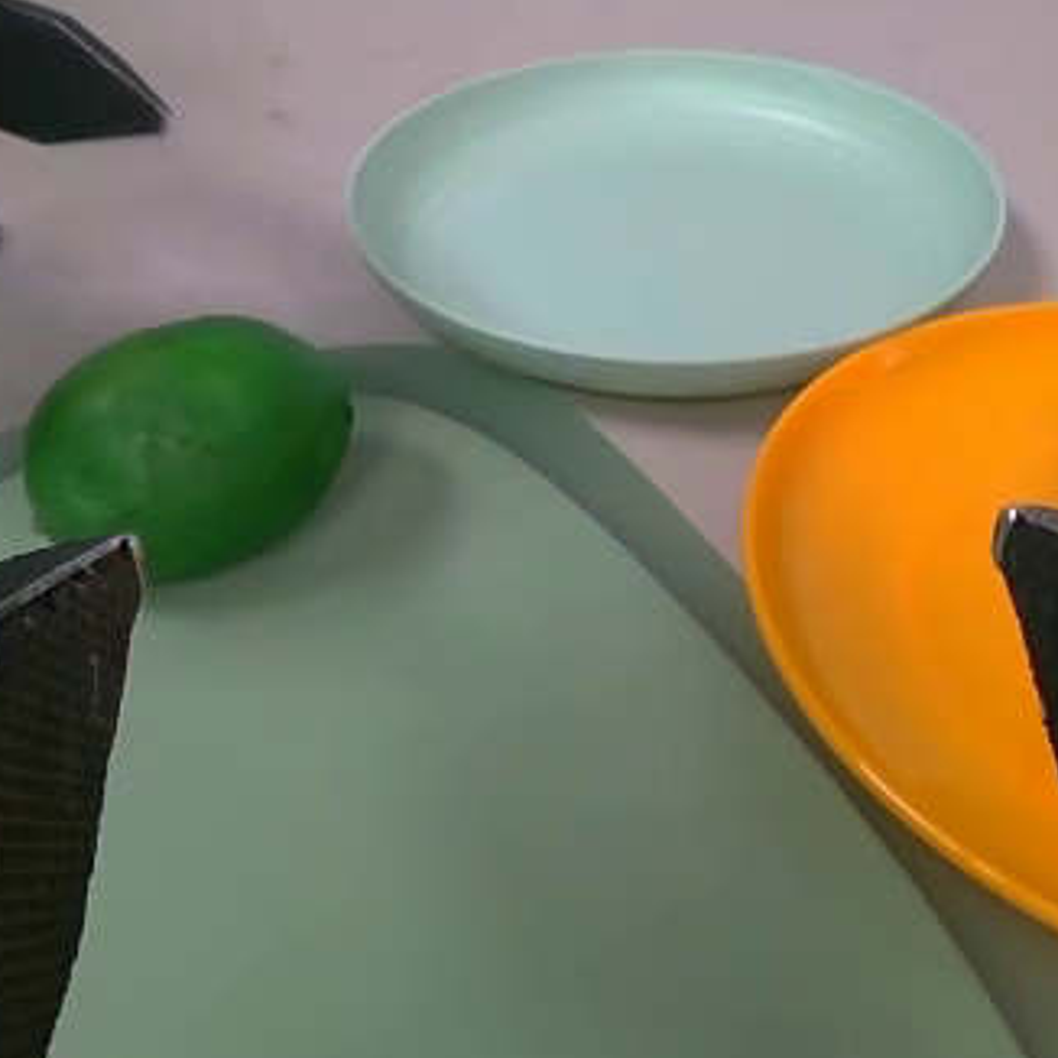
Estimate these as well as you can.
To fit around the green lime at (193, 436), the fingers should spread 7 cm.
